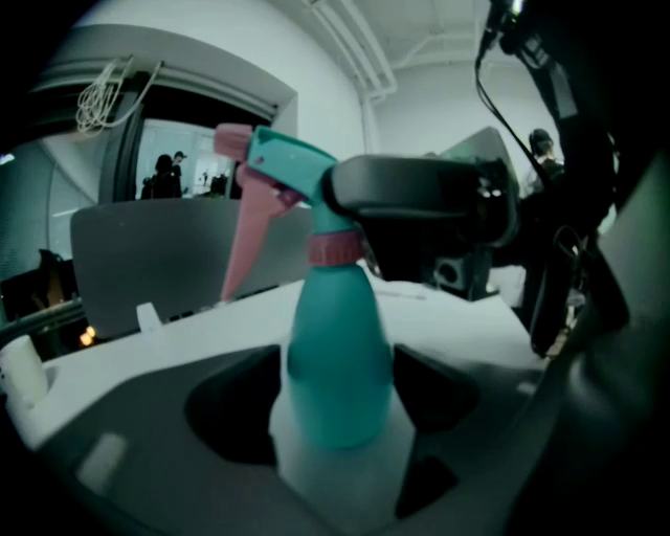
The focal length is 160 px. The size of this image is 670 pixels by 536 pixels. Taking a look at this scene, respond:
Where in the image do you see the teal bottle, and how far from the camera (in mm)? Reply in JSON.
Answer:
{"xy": [338, 360], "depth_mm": 66}

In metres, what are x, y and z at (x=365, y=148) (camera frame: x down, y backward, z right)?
(-1.263, -1.383, 0.297)

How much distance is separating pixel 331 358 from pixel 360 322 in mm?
21

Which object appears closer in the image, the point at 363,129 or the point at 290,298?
the point at 290,298

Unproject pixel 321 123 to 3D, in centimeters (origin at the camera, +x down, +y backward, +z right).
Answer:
(-93.2, -78.3, -9.7)

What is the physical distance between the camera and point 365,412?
65 mm

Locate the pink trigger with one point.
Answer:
(242, 225)

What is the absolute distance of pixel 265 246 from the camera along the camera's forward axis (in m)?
0.39

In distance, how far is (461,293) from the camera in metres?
0.11

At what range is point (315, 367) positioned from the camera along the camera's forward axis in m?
0.07

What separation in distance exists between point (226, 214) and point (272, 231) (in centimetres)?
13.0

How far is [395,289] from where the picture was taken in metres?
0.41

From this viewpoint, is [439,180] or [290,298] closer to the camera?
[439,180]

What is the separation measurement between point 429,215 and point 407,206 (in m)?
0.02

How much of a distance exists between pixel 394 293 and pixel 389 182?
355 millimetres

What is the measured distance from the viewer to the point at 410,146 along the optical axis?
1326 mm

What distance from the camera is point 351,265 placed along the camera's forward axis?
7.6 cm

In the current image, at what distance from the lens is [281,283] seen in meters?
0.45

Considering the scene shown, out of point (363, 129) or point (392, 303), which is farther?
point (363, 129)
